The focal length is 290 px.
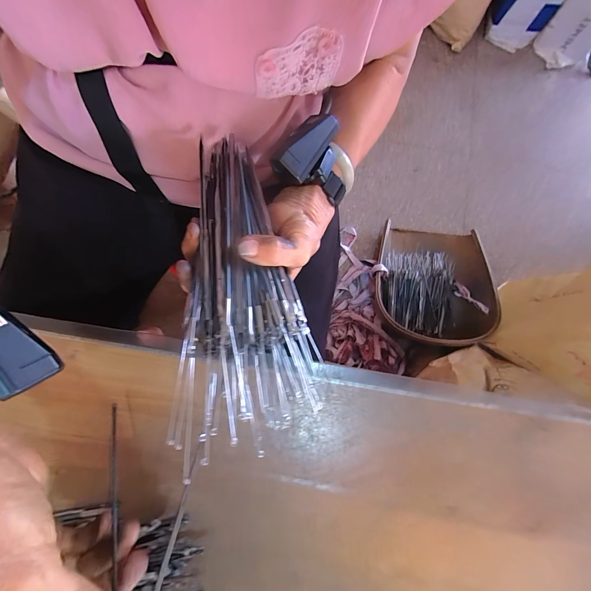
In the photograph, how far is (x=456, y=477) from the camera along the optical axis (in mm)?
252

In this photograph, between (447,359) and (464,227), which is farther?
(464,227)

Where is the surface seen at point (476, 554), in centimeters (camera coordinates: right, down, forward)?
(15.2, 21.7, 24.1)

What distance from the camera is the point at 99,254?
1.141 feet

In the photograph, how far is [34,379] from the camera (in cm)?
17.0

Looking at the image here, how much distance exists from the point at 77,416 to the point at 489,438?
0.373 metres

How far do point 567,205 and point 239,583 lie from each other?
1.348 meters

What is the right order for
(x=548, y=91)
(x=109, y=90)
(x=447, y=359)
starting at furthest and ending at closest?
(x=548, y=91) > (x=447, y=359) > (x=109, y=90)

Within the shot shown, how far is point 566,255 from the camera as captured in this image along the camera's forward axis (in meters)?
0.886

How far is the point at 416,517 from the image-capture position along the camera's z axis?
0.816ft

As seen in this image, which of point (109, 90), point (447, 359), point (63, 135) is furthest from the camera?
point (447, 359)

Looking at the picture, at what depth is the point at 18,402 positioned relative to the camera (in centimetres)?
25.7

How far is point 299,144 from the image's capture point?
0.254 meters

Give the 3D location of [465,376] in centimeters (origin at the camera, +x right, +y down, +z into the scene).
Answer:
(38.6, 18.5, 65.4)

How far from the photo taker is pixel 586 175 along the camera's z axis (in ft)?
3.320

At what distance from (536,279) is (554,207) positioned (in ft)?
1.302

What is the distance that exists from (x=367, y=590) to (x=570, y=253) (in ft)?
3.587

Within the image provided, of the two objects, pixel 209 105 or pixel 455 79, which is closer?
pixel 209 105

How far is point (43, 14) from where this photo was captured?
0.193 meters

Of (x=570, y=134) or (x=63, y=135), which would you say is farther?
(x=570, y=134)

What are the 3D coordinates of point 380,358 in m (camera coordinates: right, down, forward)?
(0.241, 0.177, 0.813)

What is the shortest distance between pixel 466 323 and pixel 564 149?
79.6cm

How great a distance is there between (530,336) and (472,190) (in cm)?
52.0
